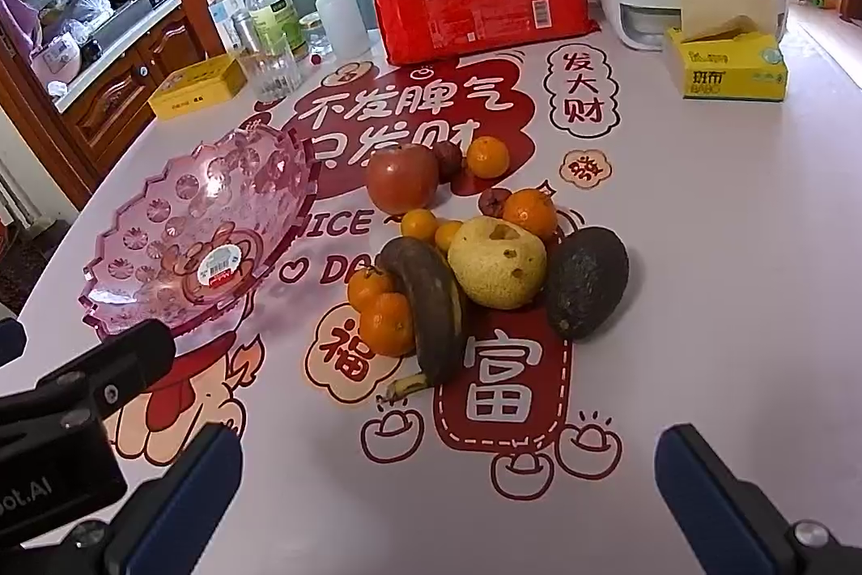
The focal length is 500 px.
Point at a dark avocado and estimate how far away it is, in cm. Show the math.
Location: (588, 271)
Edges: (586, 227), (586, 336)
Size in pixels = 336 - 227 = 109 px
Real size ~ 7.6 cm
Depth = focal length * real size / size in pixels = 500 * 7.6 / 109 = 34.9 cm
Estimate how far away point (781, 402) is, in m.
0.276
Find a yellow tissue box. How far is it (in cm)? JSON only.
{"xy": [745, 67], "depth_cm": 43.6}
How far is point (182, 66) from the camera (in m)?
1.669
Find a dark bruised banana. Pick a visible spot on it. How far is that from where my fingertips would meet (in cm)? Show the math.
Where the fingertips would meet: at (452, 419), depth ~ 12.9 cm
Dark bruised banana: at (417, 268), depth ~ 34.9 cm
Forward = object depth - fingertip depth = 34.9 - 12.9 = 22.0 cm
Right of the fingertips ~ -2.3 cm
Down from the fingertips ~ -4.7 cm
Distance = sqrt(forward**2 + right**2 + down**2) = sqrt(22.0**2 + (-2.3)**2 + (-4.7)**2) = 22.6 cm
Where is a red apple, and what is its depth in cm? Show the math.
Location: (399, 176)
Edges: (367, 186), (438, 174)
Size in pixels = sqrt((438 - 367)**2 + (186 - 174)**2) = 72 px
Real size ~ 6.4 cm
Depth = focal length * real size / size in pixels = 500 * 6.4 / 72 = 44.4 cm
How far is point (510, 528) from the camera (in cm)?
27.3
